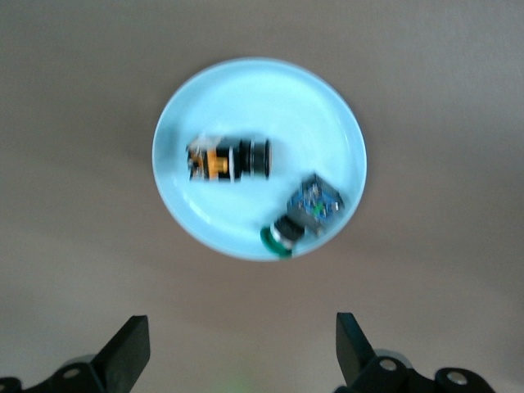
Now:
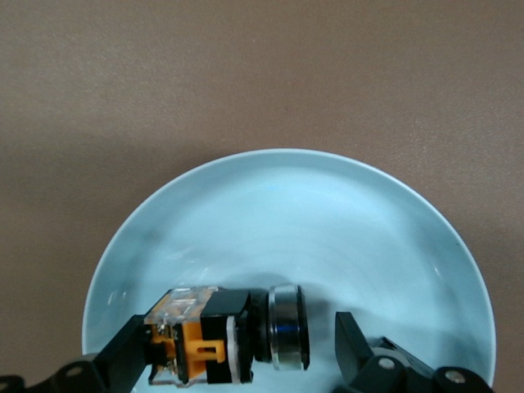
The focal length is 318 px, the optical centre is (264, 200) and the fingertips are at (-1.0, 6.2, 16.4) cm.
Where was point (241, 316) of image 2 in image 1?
[236, 151]
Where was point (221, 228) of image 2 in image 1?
[227, 103]
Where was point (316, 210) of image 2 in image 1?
[282, 97]
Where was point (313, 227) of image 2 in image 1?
[280, 107]
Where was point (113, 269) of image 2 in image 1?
[167, 124]
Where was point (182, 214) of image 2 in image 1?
[205, 94]
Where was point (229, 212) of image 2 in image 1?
[232, 94]
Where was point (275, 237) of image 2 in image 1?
[258, 111]
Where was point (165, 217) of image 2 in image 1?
[196, 95]
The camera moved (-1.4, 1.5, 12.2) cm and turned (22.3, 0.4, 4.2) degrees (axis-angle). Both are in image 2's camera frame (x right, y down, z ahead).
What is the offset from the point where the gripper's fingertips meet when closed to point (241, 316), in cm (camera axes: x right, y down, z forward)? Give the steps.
In image 1: (236, 151)
Lens distortion: small
Corrected for the turn = (236, 151) rotated by (-22.3, -0.4, -4.2) degrees = (234, 279)
Disparity in y = 279 - 316 = -37 px
Pixels from centre = 279 - 200 = 79 px
Depth = (focal length × move down - pixels from centre × move ahead) / disparity = (318 × 1.5 - 79 × 12.2) / (-37) = (477 - 963.8) / (-37) = -486.8 / (-37) = 13.2 cm
Right of the camera = (x - centre x) × depth / focal length = (241 - 264) × 13.2 / 318 = -1.0 cm
Down from the camera = (y - centre y) × depth / focal length = (316 - 200) × 13.2 / 318 = 4.8 cm
Offset = (right, down, depth) - fingertips = (-1.0, 4.8, 13.2) - (-1.0, 6.2, 16.4) = (0.0, -1.4, -3.2) cm
If I closed now, would that point be between the fingertips? maybe
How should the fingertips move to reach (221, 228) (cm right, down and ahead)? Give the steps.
In image 1: (227, 103)
Lens distortion: small
Corrected for the turn = (227, 103) rotated by (-22.3, -0.4, -4.2) degrees = (224, 232)
Disparity in y = 232 - 228 = 4 px, too small to triangulate
Depth ≈ 15.4 cm
Right of the camera = (x - centre x) × depth / focal length = (221 - 264) × 15.4 / 318 = -2.1 cm
Down from the camera = (y - centre y) × depth / focal length = (228 - 200) × 15.4 / 318 = 1.4 cm
Offset = (right, down, depth) - fingertips = (-2.1, 1.4, 15.4) - (-1.0, 6.2, 16.4) = (-1.1, -4.8, -1.0) cm
If I closed now, would that point be between the fingertips? no
